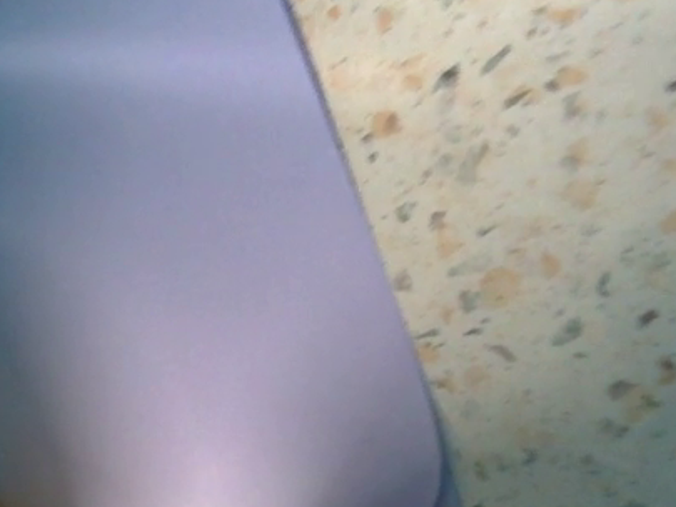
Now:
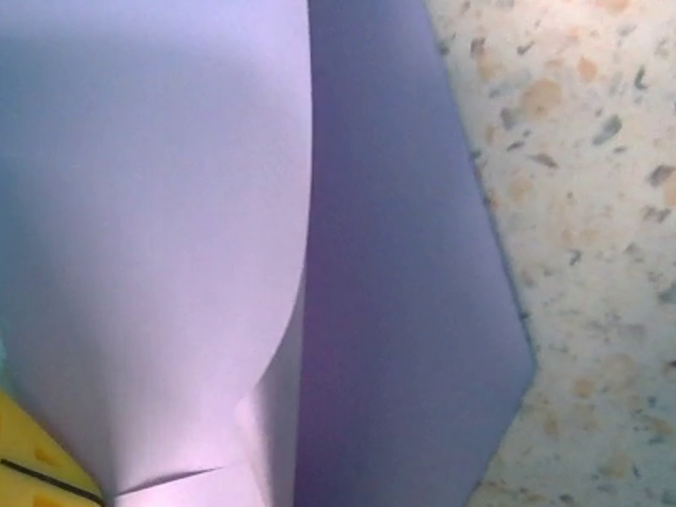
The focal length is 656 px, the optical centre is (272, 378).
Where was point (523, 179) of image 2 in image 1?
[480, 367]
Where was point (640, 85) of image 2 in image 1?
[603, 291]
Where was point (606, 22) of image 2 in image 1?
[571, 217]
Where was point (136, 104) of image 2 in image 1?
[93, 219]
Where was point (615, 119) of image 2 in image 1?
[576, 322]
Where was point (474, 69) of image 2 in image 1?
[434, 243]
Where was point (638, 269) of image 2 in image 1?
[593, 482]
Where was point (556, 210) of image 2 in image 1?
[513, 406]
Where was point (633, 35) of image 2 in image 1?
[598, 237]
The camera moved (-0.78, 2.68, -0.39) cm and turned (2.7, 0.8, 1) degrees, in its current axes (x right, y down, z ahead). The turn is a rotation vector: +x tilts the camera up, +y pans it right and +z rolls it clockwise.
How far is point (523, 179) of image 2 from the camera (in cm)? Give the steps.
In image 1: (480, 367)
Lens distortion: small
Without the rotation = (480, 367) rotated by (-2.7, -0.8, -1) degrees = (470, 394)
Disparity in y = 394 - 179 = 215 px
Pixels from centre = 394 - 378 = 16 px
Depth = (focal length · move down - pixels from centre · move ahead) / disparity = (656 · 2.68 - 16 · (-0.39)) / 215 = (1758.08 - (-6.24)) / 215 = 1764.32 / 215 = 8.2 cm
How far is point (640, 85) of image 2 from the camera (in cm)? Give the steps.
In image 1: (603, 291)
Lens distortion: small
Without the rotation = (603, 291) rotated by (-2.7, -0.8, -1) degrees = (589, 317)
Disparity in y = 317 - 85 = 232 px
Pixels from centre = 317 - 378 = -61 px
Depth = (focal length · move down - pixels from centre · move ahead) / disparity = (656 · 2.68 - (-61) · (-0.39)) / 232 = (1758.08 - 23.79) / 232 = 1734.29 / 232 = 7.5 cm
